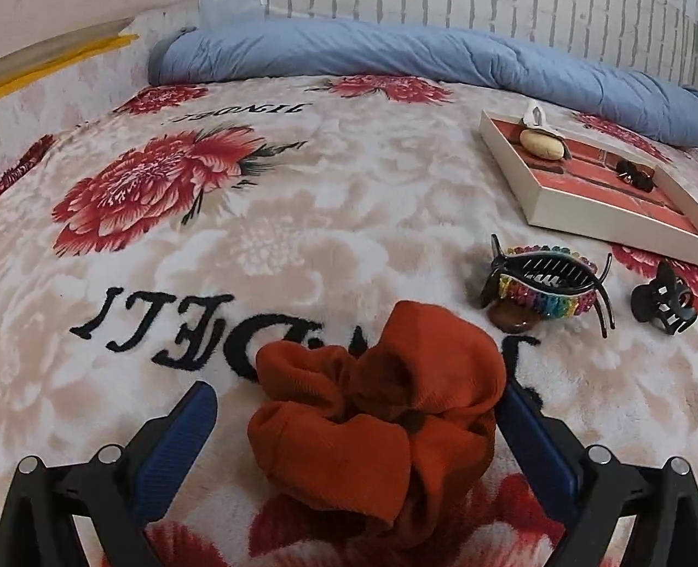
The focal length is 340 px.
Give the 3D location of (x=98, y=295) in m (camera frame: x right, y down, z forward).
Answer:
(-0.174, 0.007, 0.188)

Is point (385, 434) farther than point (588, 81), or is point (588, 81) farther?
point (588, 81)

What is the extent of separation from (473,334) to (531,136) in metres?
0.359

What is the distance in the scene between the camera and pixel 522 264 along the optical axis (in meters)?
0.174

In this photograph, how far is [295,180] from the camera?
284 millimetres

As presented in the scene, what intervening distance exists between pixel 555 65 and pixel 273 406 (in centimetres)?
99.3

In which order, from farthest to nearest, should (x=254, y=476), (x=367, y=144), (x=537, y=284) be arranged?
(x=367, y=144), (x=537, y=284), (x=254, y=476)

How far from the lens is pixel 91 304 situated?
181mm

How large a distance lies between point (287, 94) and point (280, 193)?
41.3 cm

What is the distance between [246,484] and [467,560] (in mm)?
86

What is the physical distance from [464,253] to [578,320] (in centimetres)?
8.8

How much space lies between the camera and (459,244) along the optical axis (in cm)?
22.1

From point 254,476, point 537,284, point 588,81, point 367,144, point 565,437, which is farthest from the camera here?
point 588,81

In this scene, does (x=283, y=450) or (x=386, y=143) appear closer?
(x=283, y=450)

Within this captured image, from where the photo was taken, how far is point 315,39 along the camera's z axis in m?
0.673

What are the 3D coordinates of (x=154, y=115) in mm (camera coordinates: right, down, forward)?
(-409, -354, 560)

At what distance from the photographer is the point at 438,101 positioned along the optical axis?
538mm

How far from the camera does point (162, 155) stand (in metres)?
0.356

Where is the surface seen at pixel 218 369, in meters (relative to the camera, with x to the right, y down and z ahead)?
(-0.063, 0.041, 0.151)

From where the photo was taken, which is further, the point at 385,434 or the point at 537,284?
the point at 537,284

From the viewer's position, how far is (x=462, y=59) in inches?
25.80

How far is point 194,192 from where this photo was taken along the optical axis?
27.4 cm

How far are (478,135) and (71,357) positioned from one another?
1.572 ft
